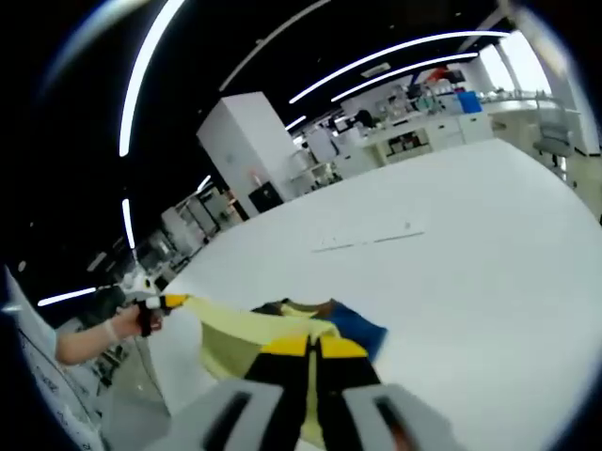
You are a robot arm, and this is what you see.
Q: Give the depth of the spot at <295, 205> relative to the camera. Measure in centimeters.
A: about 107.8 centimeters
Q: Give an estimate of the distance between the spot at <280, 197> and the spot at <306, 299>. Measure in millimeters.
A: about 2581 millimeters
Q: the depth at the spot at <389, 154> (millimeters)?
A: about 3957 millimeters
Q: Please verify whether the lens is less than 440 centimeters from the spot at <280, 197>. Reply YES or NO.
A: YES
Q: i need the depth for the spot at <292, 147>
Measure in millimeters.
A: about 3041 millimeters
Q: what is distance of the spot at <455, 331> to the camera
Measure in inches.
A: about 6.5 inches
